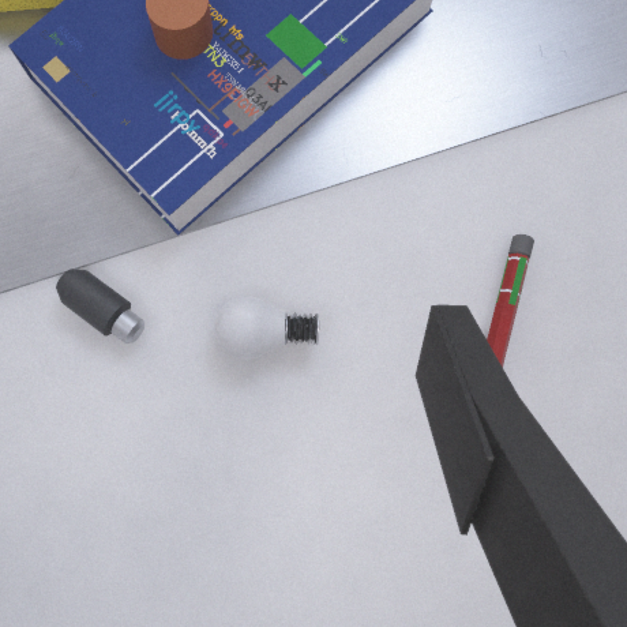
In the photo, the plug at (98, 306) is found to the left of the gripper.
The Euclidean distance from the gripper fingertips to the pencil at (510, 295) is 25.7 centimeters.
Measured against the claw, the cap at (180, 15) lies left.
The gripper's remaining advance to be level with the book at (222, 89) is 24.4 centimeters.
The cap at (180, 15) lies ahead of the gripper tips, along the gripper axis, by 24.5 centimeters.
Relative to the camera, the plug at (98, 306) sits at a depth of 34.7 centimeters.
